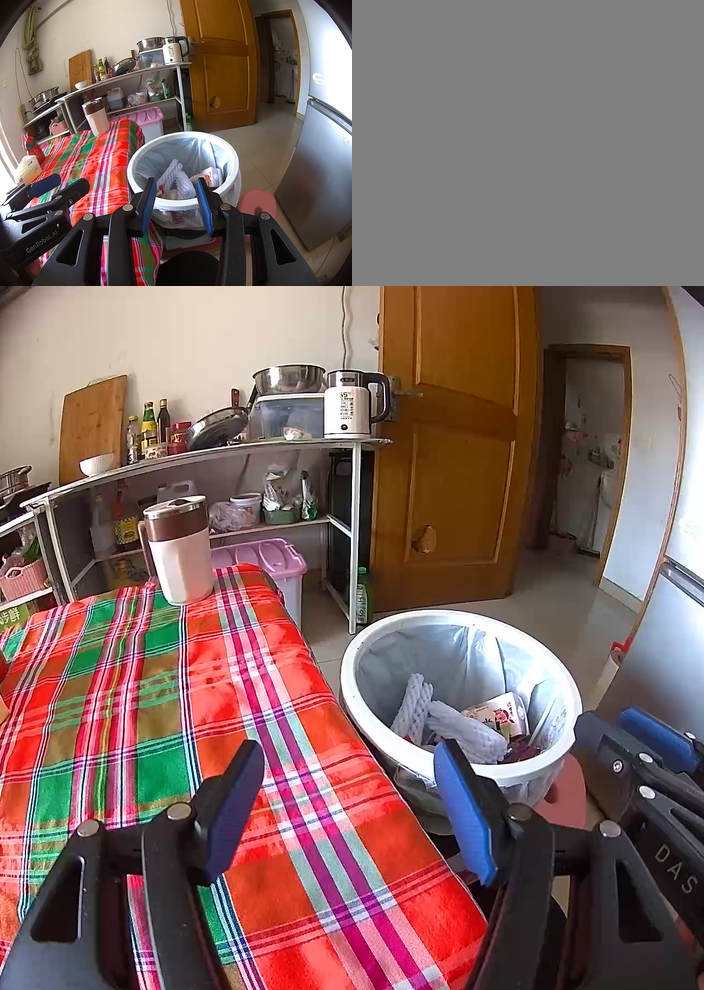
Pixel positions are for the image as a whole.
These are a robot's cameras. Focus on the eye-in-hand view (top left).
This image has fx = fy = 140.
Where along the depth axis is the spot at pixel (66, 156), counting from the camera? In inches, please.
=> 14.6 inches.
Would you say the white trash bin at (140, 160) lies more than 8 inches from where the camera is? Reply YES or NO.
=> YES.
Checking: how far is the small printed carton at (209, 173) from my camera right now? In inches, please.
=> 12.2 inches.
